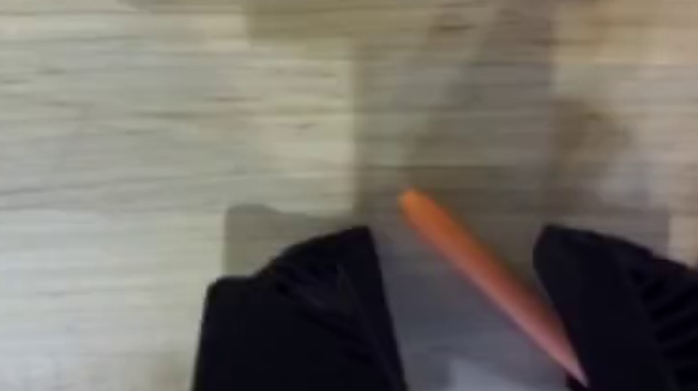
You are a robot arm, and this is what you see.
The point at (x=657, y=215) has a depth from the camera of 22.0 centimetres.
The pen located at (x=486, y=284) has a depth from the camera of 21.6 centimetres.
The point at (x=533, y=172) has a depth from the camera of 21.2 centimetres.
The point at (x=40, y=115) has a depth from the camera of 19.0 centimetres.
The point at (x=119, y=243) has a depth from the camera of 20.0 centimetres.
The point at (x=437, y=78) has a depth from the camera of 20.2 centimetres.
